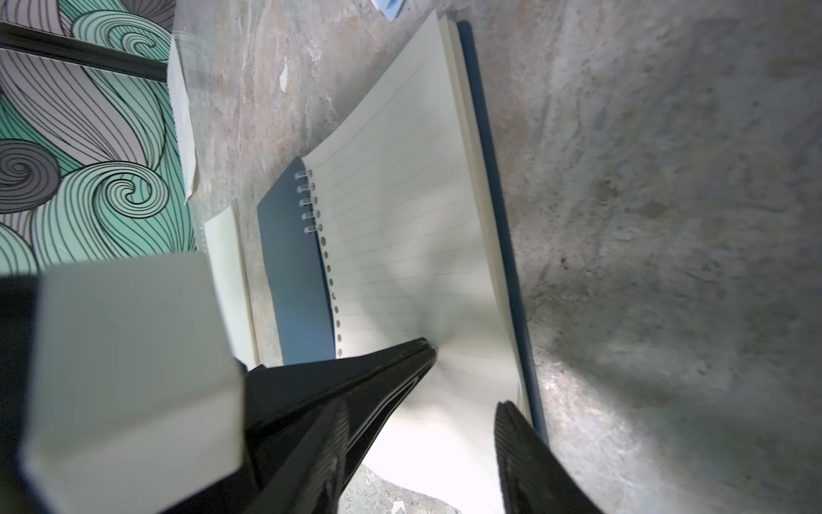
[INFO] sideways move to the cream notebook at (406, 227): 0.5 cm to the left
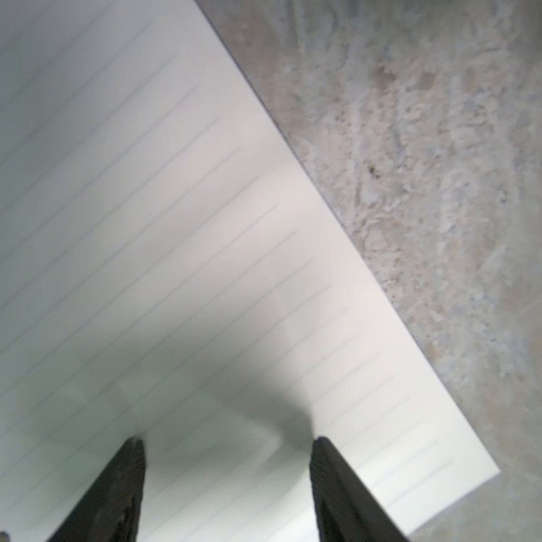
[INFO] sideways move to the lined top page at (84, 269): 4.3 cm to the left
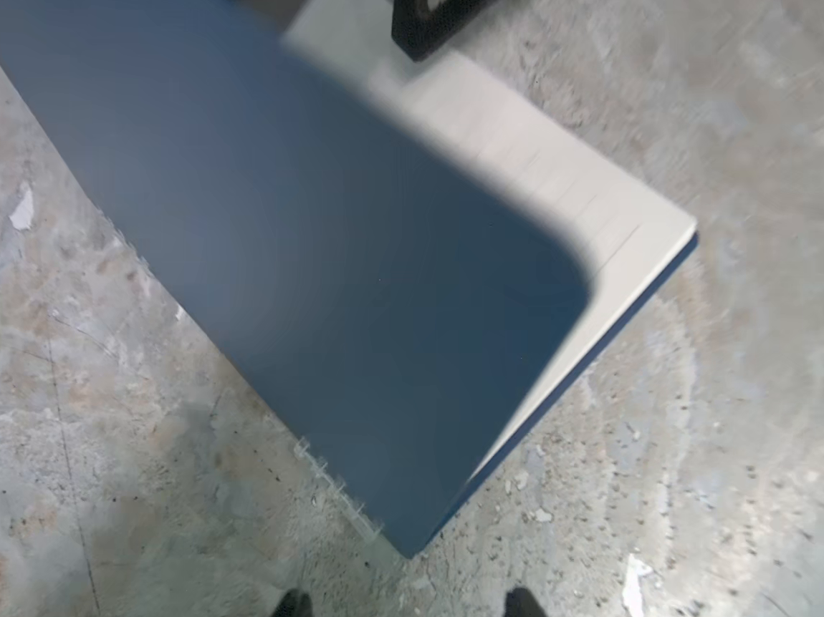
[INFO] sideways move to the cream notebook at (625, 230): 8.0 cm to the right
